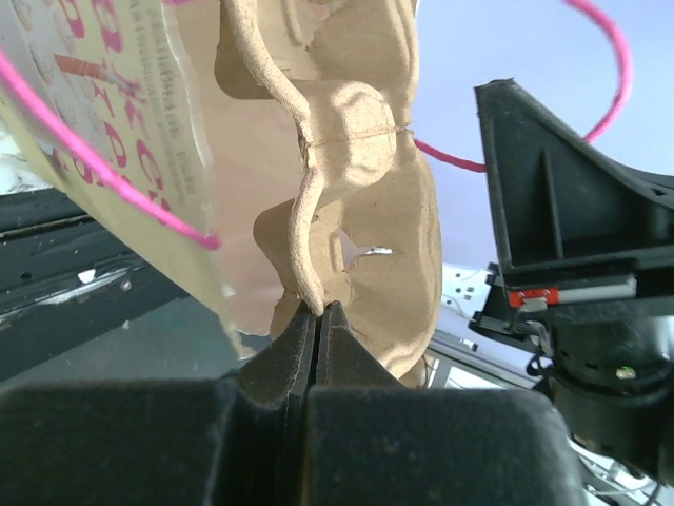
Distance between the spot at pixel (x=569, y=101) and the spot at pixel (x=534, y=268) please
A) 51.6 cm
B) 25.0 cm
A
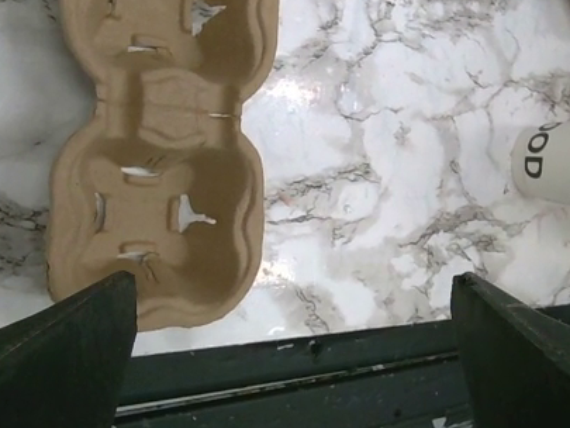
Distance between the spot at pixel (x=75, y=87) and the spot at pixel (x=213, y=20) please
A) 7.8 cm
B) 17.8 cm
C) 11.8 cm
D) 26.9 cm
A
